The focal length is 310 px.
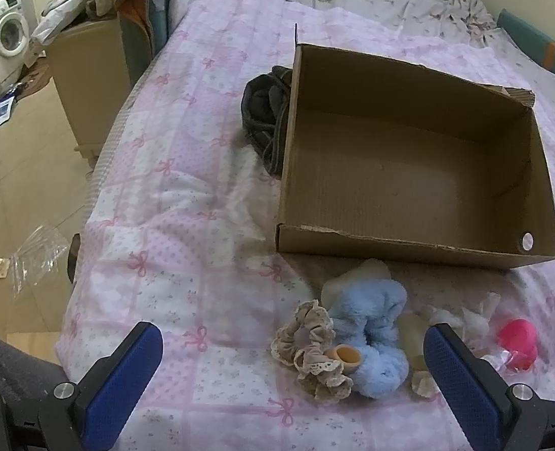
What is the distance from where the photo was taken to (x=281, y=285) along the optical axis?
0.874 feet

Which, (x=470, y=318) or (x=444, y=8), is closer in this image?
(x=470, y=318)

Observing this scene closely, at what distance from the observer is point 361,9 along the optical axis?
2.825 ft

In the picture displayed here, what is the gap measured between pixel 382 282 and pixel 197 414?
173 mm

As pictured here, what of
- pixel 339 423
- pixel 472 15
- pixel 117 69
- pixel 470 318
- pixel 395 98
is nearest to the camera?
pixel 339 423

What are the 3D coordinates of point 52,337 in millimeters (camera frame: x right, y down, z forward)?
(-486, 234, 507)

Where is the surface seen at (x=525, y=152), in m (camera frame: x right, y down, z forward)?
(0.286, -0.087, 0.271)

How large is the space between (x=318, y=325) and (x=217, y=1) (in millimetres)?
744

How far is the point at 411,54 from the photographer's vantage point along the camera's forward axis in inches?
25.04

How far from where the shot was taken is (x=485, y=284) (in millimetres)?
272

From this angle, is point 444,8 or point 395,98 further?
point 444,8

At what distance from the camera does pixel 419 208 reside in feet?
1.058

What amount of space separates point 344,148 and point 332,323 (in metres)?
0.209

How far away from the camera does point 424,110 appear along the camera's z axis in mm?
319

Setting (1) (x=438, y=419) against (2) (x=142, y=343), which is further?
(1) (x=438, y=419)

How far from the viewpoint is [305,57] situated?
27.0 centimetres

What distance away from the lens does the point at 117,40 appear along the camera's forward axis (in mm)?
600

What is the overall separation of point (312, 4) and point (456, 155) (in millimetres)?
799

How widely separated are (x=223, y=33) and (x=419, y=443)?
0.689 metres

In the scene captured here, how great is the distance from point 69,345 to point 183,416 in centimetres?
13.7

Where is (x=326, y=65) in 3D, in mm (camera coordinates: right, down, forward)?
(46, -159, 278)

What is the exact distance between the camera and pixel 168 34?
0.495 metres

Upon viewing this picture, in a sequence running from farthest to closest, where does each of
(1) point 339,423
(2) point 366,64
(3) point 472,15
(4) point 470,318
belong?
(3) point 472,15, (2) point 366,64, (4) point 470,318, (1) point 339,423
